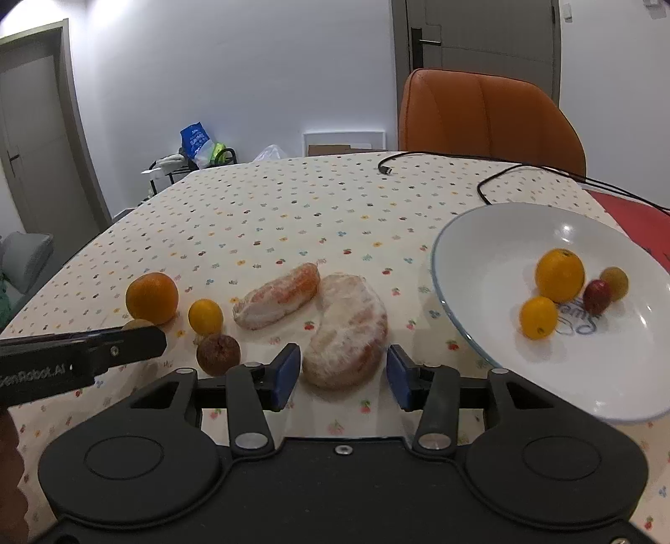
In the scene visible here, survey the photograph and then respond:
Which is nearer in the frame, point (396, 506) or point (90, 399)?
point (396, 506)

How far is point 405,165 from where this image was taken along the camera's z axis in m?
0.439

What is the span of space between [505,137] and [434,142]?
0.214 m

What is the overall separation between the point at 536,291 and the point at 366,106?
1600 millimetres

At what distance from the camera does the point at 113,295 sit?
0.793 ft

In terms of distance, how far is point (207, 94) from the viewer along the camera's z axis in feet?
5.178

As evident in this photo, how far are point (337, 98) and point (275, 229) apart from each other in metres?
1.511

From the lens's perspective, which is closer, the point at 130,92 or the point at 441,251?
the point at 441,251

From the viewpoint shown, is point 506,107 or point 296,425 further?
point 506,107

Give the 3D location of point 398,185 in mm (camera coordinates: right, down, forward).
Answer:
(67, -113, 374)

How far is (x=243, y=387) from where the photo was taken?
0.080 meters

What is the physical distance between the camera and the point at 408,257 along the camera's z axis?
0.248 m

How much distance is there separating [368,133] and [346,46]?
0.515 meters

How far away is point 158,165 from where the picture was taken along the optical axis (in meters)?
1.709

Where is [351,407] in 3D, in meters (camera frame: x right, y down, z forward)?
(0.003, 0.066, 0.147)

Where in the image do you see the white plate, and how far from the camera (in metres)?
(481,260), 0.212 metres

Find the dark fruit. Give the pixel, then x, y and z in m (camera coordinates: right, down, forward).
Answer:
(218, 354), at (-0.069, 0.043, 0.158)

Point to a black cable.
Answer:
(494, 176)

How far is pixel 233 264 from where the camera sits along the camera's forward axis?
264mm

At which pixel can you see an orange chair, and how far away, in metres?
[490,113], 0.569 metres

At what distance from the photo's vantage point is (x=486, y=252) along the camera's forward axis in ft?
0.709
